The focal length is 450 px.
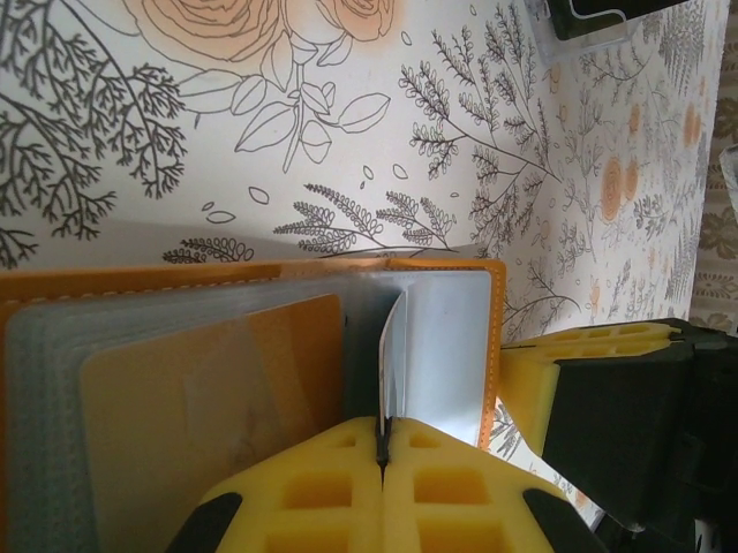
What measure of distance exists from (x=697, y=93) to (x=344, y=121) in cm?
45.7

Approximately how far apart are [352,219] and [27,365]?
3.02 inches

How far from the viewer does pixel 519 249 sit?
194 mm

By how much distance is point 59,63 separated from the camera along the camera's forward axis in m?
0.070

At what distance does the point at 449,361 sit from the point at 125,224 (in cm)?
10.3

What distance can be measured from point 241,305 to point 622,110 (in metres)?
0.275

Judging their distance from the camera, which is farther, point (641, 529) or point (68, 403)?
point (641, 529)

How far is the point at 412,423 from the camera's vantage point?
0.087 meters

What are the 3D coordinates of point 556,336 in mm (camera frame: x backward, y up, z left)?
(-184, -25, -75)

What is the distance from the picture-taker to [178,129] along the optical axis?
8.4cm

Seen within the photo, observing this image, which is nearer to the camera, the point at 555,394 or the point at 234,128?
the point at 234,128

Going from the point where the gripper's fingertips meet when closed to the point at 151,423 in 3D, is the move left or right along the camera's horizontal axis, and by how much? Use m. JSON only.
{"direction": "left", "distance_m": 0.039}

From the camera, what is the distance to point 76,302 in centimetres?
7.0

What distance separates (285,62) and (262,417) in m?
0.077

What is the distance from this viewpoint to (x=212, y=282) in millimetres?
90

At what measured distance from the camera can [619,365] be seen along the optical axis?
13.6 centimetres

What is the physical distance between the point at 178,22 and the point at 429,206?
8.5 cm

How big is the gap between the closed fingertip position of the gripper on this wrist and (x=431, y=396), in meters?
0.052

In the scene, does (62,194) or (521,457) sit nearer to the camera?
(62,194)

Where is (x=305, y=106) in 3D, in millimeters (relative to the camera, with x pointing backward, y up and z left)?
(-104, 40, 16)

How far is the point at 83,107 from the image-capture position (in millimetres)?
73

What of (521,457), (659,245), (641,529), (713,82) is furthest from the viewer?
(713,82)

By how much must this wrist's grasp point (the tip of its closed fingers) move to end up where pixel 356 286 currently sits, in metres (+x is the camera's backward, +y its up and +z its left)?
(-0.024, 0.032, 0.006)

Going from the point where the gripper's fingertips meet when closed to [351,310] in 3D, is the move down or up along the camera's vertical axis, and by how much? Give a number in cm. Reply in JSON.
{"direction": "up", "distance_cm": 2.6}

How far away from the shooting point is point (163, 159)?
0.083m

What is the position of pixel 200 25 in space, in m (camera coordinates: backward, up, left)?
(-0.085, 0.048, 0.033)

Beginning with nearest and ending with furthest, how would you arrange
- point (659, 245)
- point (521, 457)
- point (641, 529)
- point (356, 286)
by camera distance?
point (356, 286)
point (641, 529)
point (521, 457)
point (659, 245)
